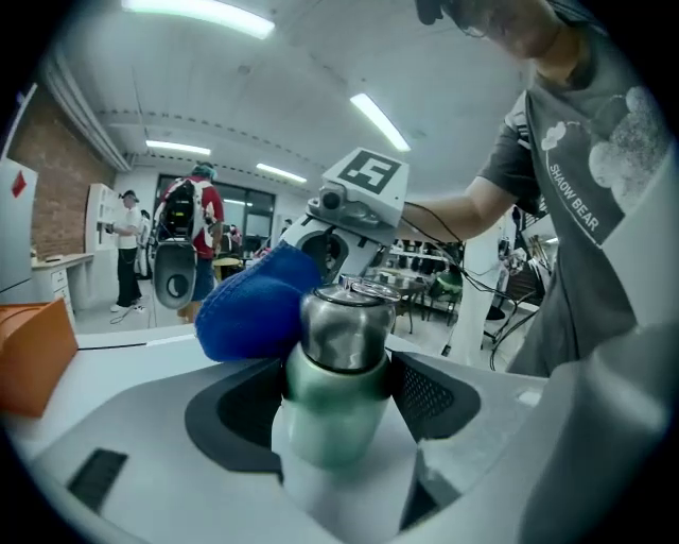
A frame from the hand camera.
Next, the distance between the spot at pixel x=332, y=155 and the spot at pixel x=307, y=135.
A: 2.6 feet
B: 1.3 feet
A
Estimate how far from the lens the spot at pixel x=368, y=132 is.
A: 14.1 feet
B: 9.9 feet
C: 6.9 feet
D: 4.9 feet
C
What's the z-distance of the spot at pixel x=357, y=138 from the camera?
A: 2.3 feet
B: 4.2 feet
C: 1.3 feet
D: 7.6 feet
D
Need depth of the spot at pixel x=332, y=155 from the camera.
A: 9.8 feet
B: 6.8 feet
A
Does the spot at pixel x=447, y=138 or the spot at pixel x=307, y=135 sit farther from the camera?
A: the spot at pixel x=447, y=138
B: the spot at pixel x=307, y=135
B
